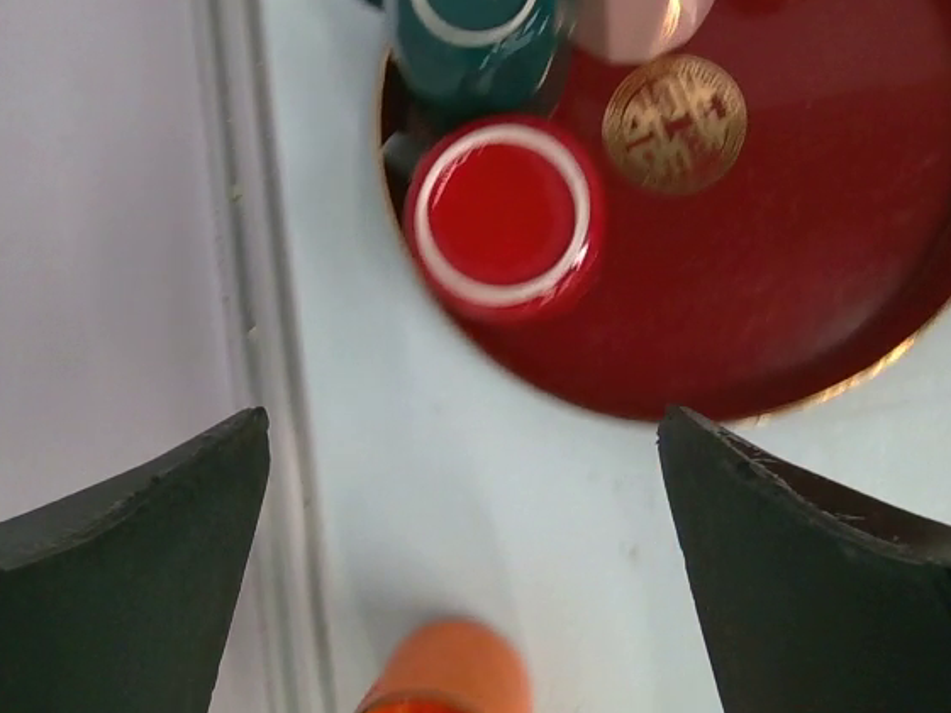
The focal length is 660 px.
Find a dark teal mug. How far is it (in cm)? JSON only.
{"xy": [475, 4], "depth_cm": 23.3}
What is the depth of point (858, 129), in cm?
32.2
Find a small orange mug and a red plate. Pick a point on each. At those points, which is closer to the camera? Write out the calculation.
Small orange mug: at (453, 686), depth ≈ 29.4 cm
Red plate: at (802, 168), depth ≈ 32.7 cm
Compare the depths: 29.4 < 32.7
Closer: small orange mug
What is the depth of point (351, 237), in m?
0.37
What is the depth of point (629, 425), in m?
0.35
